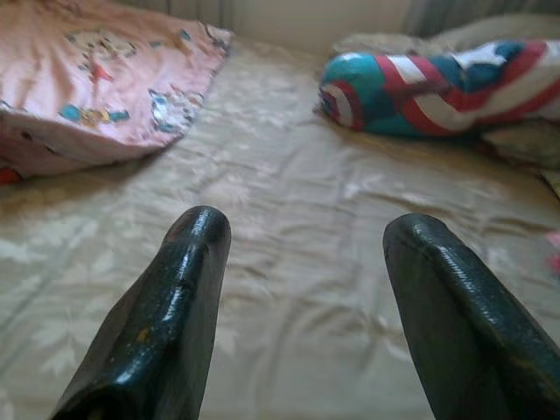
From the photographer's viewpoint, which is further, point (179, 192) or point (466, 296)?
point (179, 192)

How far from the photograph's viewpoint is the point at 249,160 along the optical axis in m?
0.74

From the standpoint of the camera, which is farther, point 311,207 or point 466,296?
point 311,207

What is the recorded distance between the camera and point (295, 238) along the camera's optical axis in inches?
23.50

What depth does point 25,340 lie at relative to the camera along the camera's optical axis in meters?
0.38

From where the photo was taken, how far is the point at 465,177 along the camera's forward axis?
2.879 ft

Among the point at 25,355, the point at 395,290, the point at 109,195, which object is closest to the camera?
the point at 395,290

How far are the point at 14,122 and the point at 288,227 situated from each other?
1.421 ft

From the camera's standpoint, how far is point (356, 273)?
1.851 feet

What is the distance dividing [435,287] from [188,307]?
50 mm

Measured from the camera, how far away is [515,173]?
936 mm

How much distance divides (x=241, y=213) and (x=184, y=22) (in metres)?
0.84

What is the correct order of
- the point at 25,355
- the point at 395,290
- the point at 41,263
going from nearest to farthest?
the point at 395,290 < the point at 25,355 < the point at 41,263

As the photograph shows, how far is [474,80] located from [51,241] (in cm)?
94.9

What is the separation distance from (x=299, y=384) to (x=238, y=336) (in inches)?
3.65

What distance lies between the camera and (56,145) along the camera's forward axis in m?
0.54

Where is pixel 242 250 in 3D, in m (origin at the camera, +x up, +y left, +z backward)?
(-0.066, 0.059, -0.548)

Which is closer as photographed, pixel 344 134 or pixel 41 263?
pixel 41 263

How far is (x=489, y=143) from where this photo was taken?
2.986ft

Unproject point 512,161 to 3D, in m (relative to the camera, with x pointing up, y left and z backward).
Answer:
(0.129, -0.639, -0.958)

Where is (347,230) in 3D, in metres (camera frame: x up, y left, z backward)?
(-0.040, -0.122, -0.642)

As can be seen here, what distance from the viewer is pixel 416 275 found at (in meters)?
0.08

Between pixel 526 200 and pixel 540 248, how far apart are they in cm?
17.5
